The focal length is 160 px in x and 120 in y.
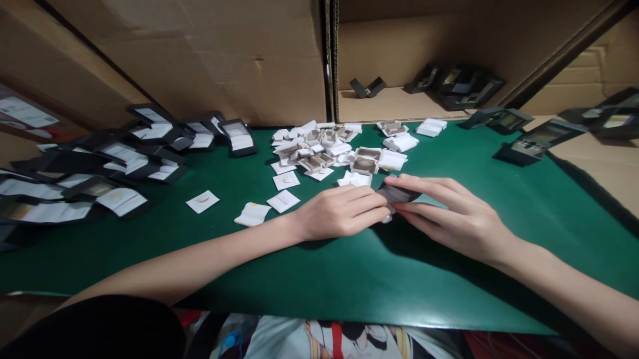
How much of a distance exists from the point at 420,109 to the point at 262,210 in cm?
150.9

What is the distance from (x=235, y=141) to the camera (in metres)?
0.328

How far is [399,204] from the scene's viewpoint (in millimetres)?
194

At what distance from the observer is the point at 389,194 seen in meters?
0.222

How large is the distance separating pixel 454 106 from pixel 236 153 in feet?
1.694

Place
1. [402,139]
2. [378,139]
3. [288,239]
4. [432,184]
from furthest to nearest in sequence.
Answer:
1. [378,139]
2. [402,139]
3. [288,239]
4. [432,184]

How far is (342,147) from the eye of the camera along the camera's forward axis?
0.981ft

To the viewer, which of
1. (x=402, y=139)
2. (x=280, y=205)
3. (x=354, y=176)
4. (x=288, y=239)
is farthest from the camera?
(x=402, y=139)

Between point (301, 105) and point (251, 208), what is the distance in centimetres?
28.6

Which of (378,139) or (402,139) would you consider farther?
(378,139)

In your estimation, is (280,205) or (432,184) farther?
(280,205)

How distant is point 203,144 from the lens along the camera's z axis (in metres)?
0.340

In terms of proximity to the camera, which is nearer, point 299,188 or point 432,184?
point 432,184

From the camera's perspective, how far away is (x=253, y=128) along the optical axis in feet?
1.291

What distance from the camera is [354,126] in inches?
14.47

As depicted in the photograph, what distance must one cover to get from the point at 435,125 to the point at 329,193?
33.5cm

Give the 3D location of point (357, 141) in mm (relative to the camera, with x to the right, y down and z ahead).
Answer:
(73, -108, 336)

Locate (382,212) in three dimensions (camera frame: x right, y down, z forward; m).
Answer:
(0.065, 0.047, 0.173)

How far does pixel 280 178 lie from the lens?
0.934 ft

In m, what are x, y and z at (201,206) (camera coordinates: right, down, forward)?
(-0.200, 0.058, 0.259)

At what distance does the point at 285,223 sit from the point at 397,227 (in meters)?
0.150

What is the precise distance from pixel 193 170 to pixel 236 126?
0.147 metres

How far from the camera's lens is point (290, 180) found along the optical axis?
11.04 inches
